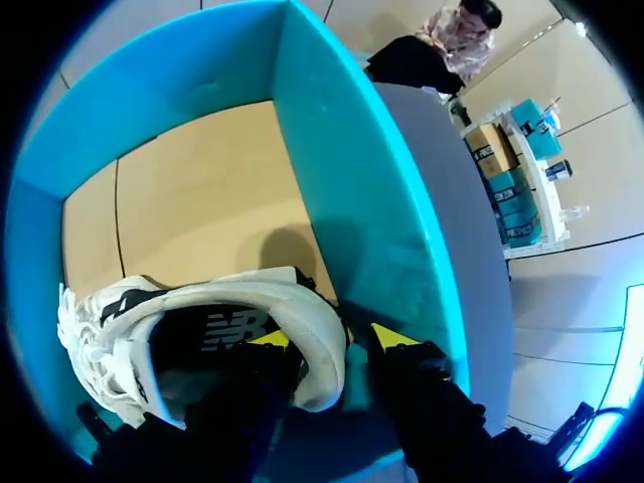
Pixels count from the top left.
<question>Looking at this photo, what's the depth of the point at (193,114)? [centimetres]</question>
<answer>16 centimetres</answer>
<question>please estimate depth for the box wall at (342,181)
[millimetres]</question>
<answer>116 millimetres</answer>
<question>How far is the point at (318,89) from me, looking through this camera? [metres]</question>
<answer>0.10 metres</answer>
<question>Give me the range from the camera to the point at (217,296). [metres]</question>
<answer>0.09 metres</answer>
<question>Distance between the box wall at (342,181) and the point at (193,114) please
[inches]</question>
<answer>8 inches</answer>
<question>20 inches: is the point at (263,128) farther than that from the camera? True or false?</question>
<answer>false</answer>
